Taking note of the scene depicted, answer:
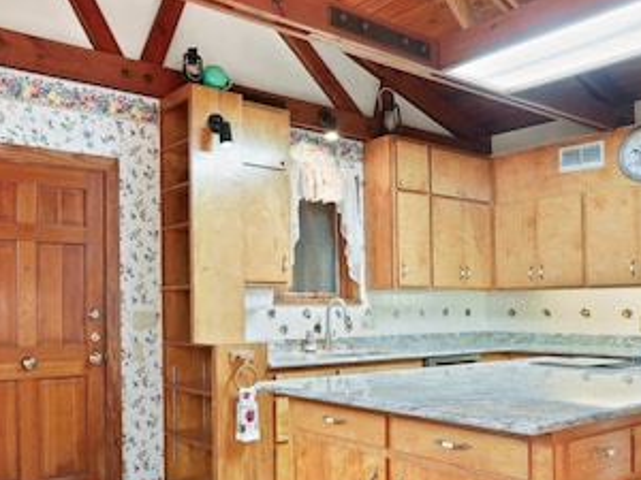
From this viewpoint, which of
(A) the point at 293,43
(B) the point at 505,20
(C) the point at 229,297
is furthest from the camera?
(A) the point at 293,43

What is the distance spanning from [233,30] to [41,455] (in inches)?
123

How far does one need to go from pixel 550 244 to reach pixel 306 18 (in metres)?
3.21

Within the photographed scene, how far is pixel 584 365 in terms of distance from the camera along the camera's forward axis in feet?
11.4

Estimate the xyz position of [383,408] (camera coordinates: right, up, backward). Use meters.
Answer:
(0.21, -0.57, -2.24)

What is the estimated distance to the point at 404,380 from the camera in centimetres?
293

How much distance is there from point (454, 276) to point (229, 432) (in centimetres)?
260

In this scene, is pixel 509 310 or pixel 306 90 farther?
pixel 509 310

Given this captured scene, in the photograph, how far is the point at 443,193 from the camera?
18.6ft

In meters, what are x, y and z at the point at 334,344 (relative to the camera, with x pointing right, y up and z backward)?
(0.10, -0.82, -5.14)

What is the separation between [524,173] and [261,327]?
265 centimetres

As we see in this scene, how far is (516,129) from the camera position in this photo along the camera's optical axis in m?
6.36

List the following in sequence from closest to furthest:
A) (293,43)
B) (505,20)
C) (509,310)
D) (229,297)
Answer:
1. (505,20)
2. (229,297)
3. (293,43)
4. (509,310)

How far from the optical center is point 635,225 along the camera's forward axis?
5.17 meters

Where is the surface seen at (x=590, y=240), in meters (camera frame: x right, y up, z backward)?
(2.05, -0.03, -5.41)

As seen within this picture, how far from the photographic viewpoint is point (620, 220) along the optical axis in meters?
5.26

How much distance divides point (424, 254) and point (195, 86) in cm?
234

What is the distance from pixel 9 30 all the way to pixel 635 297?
4792 mm

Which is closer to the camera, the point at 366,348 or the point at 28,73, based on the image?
the point at 28,73

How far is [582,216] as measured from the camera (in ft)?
18.0

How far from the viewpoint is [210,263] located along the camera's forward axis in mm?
4011

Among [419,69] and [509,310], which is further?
[509,310]

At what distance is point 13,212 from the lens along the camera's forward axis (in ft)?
12.0
